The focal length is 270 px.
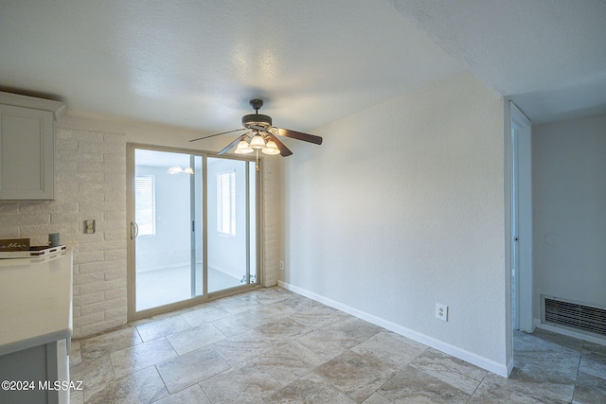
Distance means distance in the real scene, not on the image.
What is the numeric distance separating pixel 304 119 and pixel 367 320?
2.39m

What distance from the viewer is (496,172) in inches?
79.0

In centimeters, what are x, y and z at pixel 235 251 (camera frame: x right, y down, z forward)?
(-104, 76, 413)

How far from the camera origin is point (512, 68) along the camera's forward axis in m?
1.61

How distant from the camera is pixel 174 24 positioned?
1.47m

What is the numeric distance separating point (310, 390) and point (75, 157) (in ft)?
10.0

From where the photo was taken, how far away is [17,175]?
2176mm

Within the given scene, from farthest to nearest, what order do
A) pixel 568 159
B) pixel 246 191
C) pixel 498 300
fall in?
1. pixel 246 191
2. pixel 568 159
3. pixel 498 300

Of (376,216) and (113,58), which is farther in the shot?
(376,216)

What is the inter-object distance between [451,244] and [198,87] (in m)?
2.51

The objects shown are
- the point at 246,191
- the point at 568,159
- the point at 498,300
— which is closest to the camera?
the point at 498,300

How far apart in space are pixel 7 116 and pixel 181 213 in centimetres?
179

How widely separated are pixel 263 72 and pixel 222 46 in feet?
1.27

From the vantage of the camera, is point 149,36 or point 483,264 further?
point 483,264

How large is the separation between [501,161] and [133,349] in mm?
3457

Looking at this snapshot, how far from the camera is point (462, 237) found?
2.20m

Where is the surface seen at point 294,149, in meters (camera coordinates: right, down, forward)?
(-0.13, -0.78, 3.94)

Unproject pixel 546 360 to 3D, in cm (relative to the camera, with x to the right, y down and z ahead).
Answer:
(200, 130, 221)

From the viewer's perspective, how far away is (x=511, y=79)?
1.75 m

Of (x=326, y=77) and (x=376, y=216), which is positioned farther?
(x=376, y=216)

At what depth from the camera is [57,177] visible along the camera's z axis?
261 centimetres

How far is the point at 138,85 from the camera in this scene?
2197mm

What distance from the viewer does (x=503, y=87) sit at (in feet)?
6.12
